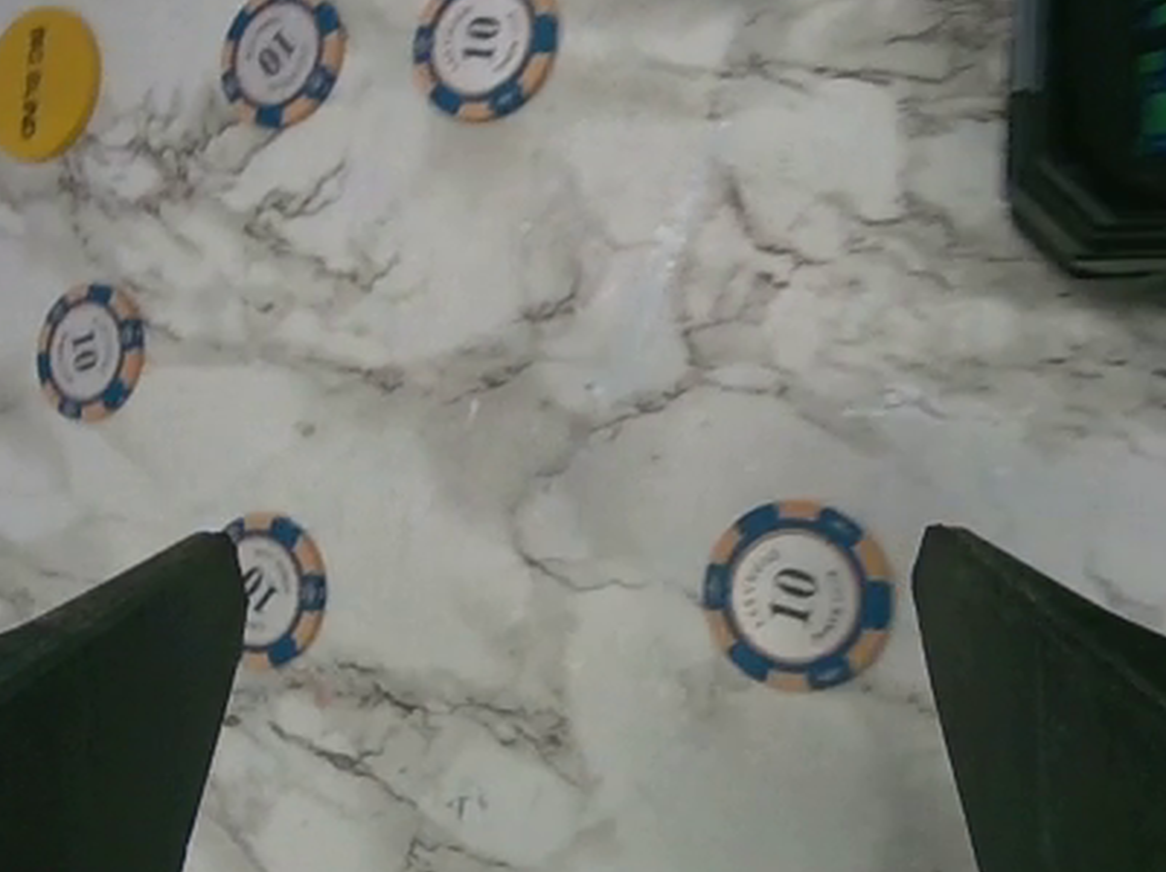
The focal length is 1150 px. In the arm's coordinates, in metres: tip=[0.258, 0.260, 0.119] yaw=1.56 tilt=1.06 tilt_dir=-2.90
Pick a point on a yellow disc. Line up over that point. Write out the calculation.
Yellow disc: pixel (45, 59)
Spot straight below the gripper: (795, 558)
Error right in the image ≈ -0.226 m
Error up in the image ≈ 0.153 m
Image right, in the arm's axes = (cos(yaw), sin(yaw)) = (cos(1.56), sin(1.56)) = (0.011, 1.000)
Image up, in the arm's axes = (-sin(yaw), cos(yaw)) = (-1.000, 0.011)
Move = error right × image right + error up × image up = -0.226 × (0.011, 1.000) + 0.153 × (-1.000, 0.011) = (-0.155, -0.224) m
Goal = tip + move = (0.258, 0.260) + (-0.155, -0.224) = (0.103, 0.036) m
Length of the move = √((-0.155)² + (-0.224)²) = 0.272 m
Lined up already (within 0.02 m)? 0.272 ≥ 0.02, so no
